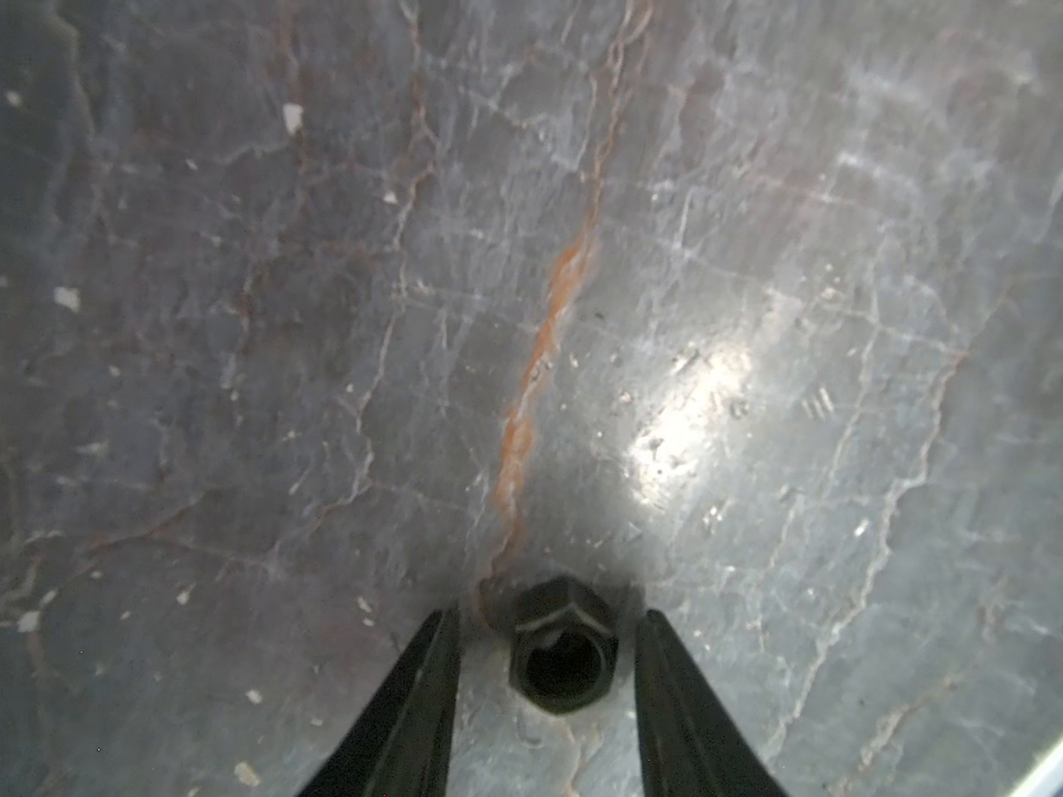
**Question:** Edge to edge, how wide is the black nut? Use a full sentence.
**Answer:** The real width of the black nut is roughly 0.8 in.

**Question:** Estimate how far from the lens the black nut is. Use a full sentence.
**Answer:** From the look of it, the black nut is 3.6 in from the camera.

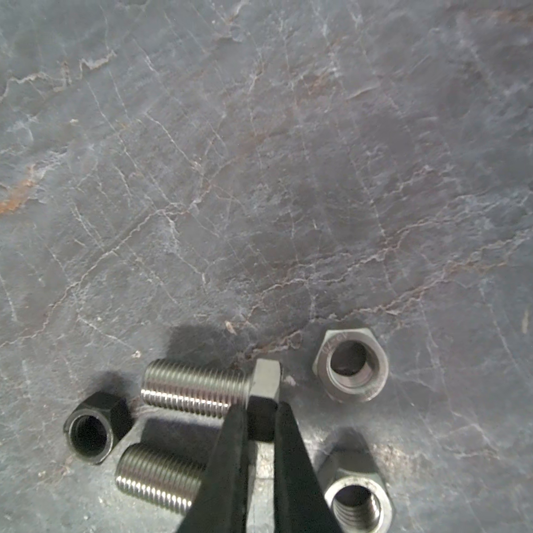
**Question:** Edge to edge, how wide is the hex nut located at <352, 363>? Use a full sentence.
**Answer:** The real width of the hex nut located at <352, 363> is roughly 1.0 in.

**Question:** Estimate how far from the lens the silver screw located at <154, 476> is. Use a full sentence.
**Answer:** From the look of it, the silver screw located at <154, 476> is 4.3 in from the camera.

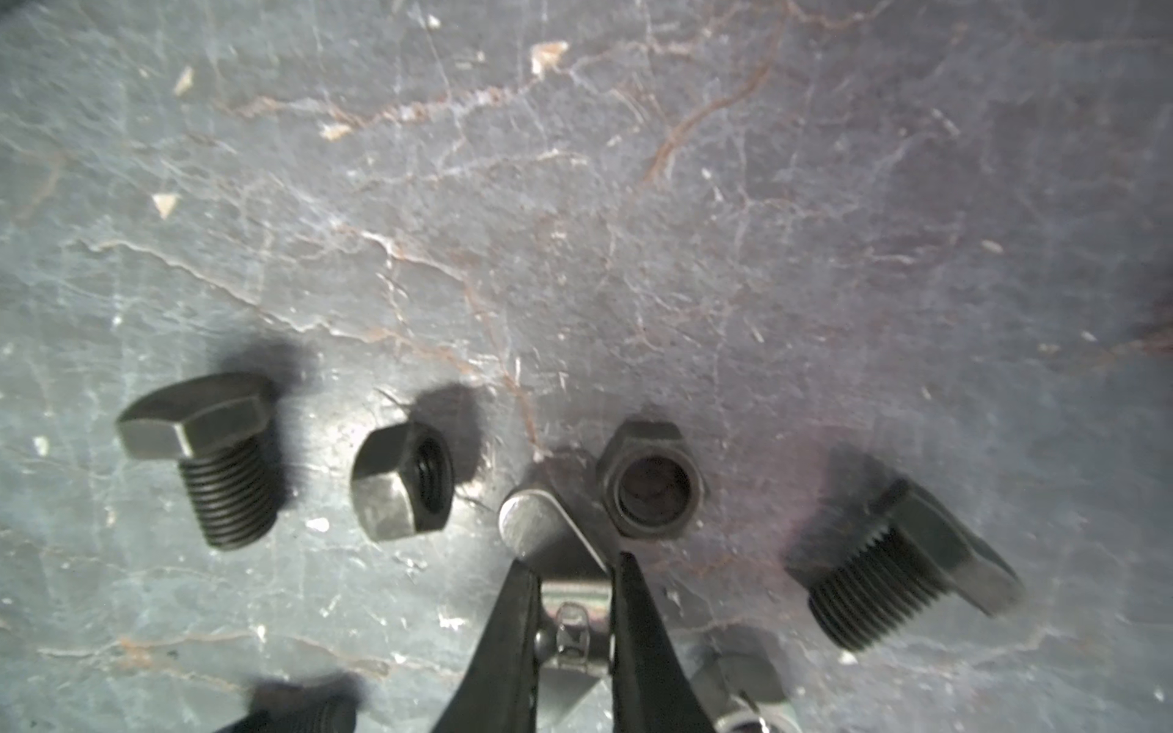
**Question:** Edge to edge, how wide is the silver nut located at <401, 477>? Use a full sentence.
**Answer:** The real width of the silver nut located at <401, 477> is roughly 0.9 in.

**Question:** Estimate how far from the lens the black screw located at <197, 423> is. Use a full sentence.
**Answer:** From the look of it, the black screw located at <197, 423> is 3.0 in from the camera.

